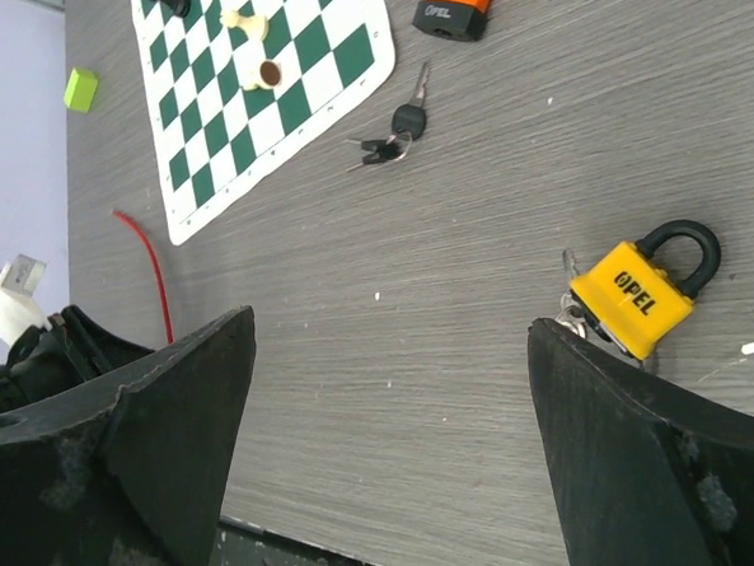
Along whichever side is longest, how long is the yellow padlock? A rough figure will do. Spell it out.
Seven centimetres.

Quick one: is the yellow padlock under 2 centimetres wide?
No.

